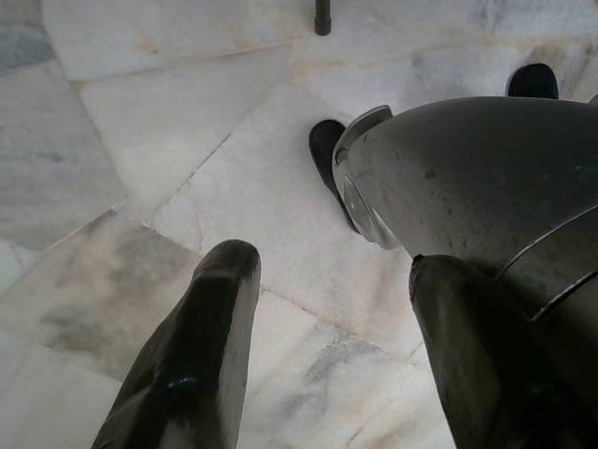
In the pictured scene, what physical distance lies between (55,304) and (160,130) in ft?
1.14

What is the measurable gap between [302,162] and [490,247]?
53.0 centimetres

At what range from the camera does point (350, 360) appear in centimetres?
70.5

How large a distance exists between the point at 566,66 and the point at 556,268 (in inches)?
26.23

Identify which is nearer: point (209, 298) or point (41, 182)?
point (209, 298)

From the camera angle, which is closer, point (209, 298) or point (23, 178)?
point (209, 298)

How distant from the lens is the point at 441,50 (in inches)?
22.66

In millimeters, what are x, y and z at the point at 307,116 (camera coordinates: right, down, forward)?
(10, -167, 599)

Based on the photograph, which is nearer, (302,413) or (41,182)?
(41,182)

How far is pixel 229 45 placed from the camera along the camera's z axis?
563 millimetres

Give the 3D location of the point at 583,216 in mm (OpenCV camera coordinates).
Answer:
(62, -1, 83)

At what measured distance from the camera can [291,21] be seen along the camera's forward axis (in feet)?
1.84

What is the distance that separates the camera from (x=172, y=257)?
25.52 inches

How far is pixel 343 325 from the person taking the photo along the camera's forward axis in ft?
2.25

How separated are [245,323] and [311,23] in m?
0.58

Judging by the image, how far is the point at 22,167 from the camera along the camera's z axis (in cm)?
58.6

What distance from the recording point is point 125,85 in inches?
22.42

